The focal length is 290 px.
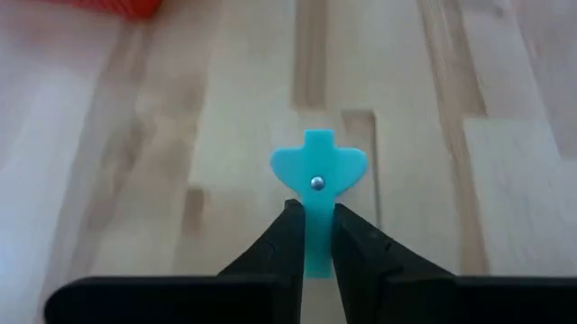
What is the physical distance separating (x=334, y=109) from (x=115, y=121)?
0.10 meters

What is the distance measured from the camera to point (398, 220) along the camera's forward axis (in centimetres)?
12.2

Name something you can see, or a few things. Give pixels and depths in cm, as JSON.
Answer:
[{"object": "staple remover", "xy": [317, 169], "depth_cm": 9.6}]

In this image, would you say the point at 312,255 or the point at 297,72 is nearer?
the point at 312,255

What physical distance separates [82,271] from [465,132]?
176mm

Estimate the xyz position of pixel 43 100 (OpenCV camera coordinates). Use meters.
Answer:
(-0.123, -0.032, 0.143)

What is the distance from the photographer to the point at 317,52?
155 millimetres

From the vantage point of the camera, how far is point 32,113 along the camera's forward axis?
0.14 m

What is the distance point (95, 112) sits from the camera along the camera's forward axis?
141 millimetres

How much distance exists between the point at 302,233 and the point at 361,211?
4.9cm

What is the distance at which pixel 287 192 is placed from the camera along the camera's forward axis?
4.96 inches

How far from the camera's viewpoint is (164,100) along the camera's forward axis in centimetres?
14.3

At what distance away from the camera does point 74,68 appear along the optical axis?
5.92 inches

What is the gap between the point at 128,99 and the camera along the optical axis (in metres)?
0.14

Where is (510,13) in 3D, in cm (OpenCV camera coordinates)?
(12.6, -8.7, 16.6)

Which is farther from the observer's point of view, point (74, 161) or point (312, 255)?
point (74, 161)

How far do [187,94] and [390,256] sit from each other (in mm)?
121
